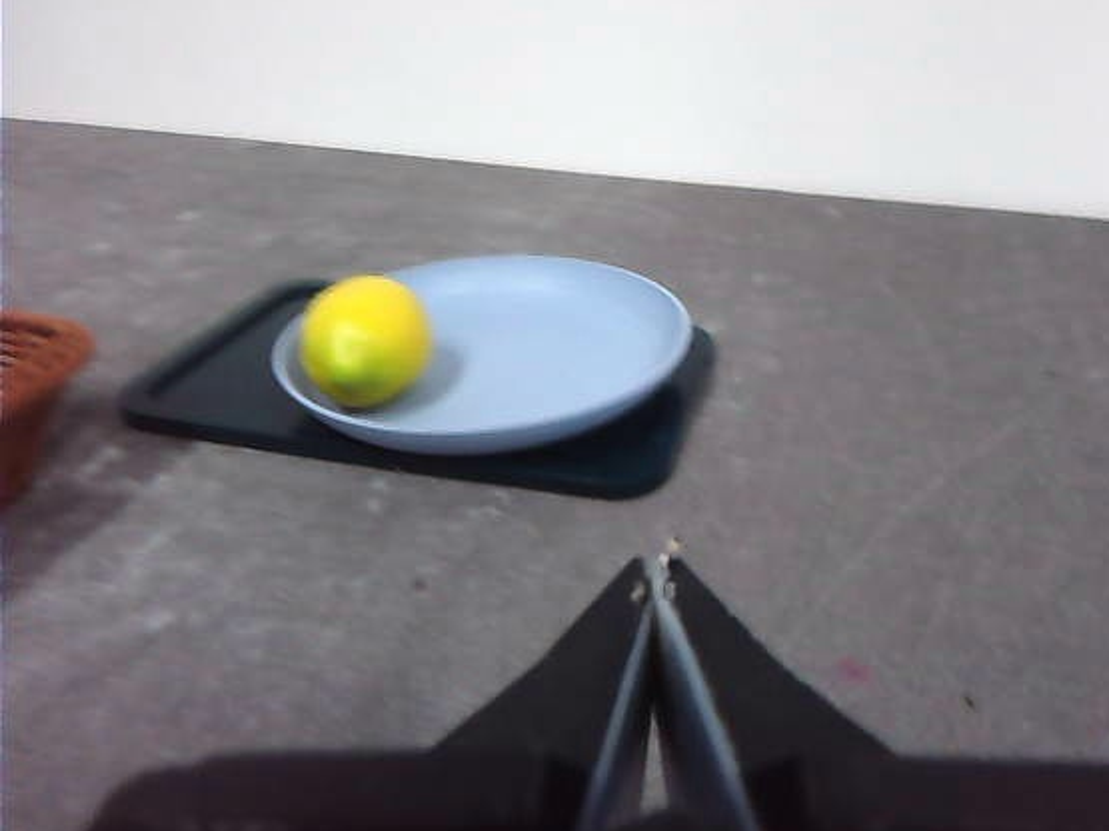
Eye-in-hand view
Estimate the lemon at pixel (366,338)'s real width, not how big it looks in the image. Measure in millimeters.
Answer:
58 mm
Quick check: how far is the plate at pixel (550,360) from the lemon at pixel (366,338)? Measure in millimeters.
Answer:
100 mm
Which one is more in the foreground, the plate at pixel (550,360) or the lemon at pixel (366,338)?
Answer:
the lemon
